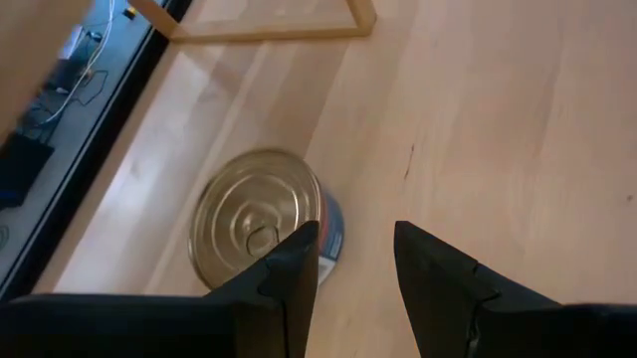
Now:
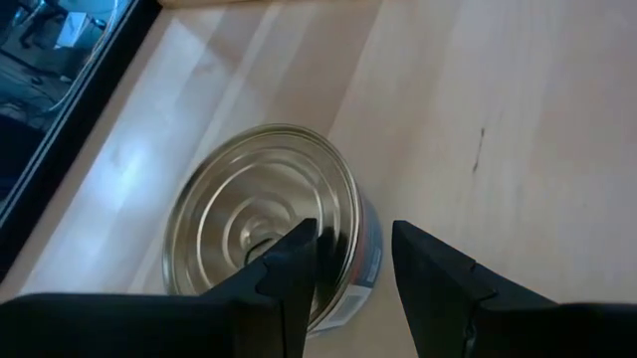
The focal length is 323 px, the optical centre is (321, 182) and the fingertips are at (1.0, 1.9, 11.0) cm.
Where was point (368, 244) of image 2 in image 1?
[330, 229]
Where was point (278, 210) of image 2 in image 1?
[268, 207]
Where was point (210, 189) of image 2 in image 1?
[220, 194]
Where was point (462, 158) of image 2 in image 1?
[398, 167]
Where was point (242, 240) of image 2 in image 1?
[243, 227]
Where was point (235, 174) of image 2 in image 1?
[237, 183]
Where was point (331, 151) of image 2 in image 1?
[306, 167]
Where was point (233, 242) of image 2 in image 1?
[237, 230]
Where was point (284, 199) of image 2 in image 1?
[272, 200]
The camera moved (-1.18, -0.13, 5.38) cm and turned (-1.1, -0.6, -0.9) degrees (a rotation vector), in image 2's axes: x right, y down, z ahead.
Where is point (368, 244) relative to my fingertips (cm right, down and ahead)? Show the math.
Same point in image 1: (330, 229)
Lens distortion: small
Corrected for the turn = (330, 229) rotated by (1.1, 0.6, 0.9) degrees = (333, 223)
Disparity in x = 333 - 368 = -35 px
Pixels from centre = 333 - 321 = 12 px
Depth = (focal length * move right - pixels from centre * move ahead) / disparity = (323 * (-1.18) - 12 * 5.38) / (-35) = (-381.14 - 64.56) / (-35) = -445.7 / (-35) = 12.7 cm
Right of the camera = (x - centre x) * depth / focal length = (368 - 321) * 12.7 / 323 = 1.8 cm
Down from the camera = (y - centre y) * depth / focal length = (244 - 182) * 12.7 / 323 = 2.4 cm
From the fingertips = (right, down, depth) - fingertips = (1.8, 2.4, 12.7) - (1.0, 1.9, 11.0) = (0.8, 0.5, 1.7) cm
Between the fingers? maybe
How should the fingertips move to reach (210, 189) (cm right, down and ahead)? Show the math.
Same point in image 1: (220, 194)
Lens distortion: small, but the shift is too small to rely on once the turn is undone
Depth by eye: about 12.7 cm
Right of the camera = (x - centre x) * depth / focal length = (210 - 321) * 12.7 / 323 = -4.4 cm
Down from the camera = (y - centre y) * depth / focal length = (189 - 182) * 12.7 / 323 = 0.3 cm
From the fingertips = (right, down, depth) - fingertips = (-4.4, 0.3, 12.7) - (1.0, 1.9, 11.0) = (-5.4, -1.6, 1.7) cm
Between the fingers? no
